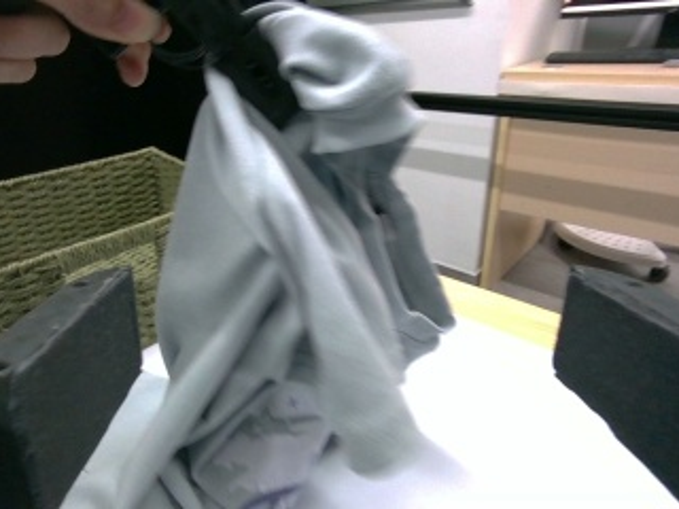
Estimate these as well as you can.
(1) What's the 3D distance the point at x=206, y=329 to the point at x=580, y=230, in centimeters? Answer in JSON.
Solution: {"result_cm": 191.7}
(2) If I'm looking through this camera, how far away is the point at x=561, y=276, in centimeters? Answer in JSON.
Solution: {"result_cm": 174.9}
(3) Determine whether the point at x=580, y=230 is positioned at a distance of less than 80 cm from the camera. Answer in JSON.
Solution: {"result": false}
